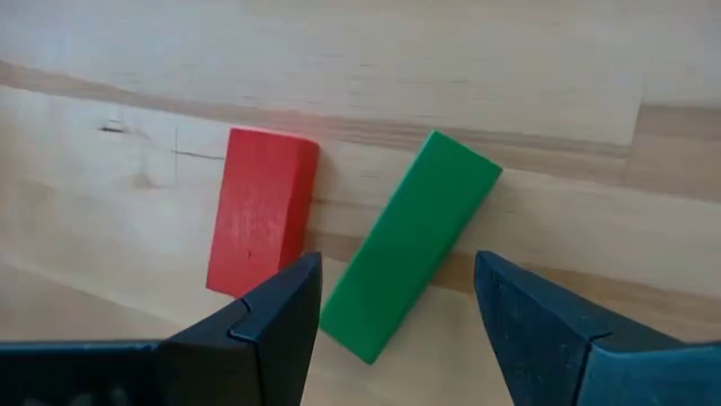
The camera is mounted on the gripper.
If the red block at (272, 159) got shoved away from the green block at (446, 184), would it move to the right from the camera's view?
no
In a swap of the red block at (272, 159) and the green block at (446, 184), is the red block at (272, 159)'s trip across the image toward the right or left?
right
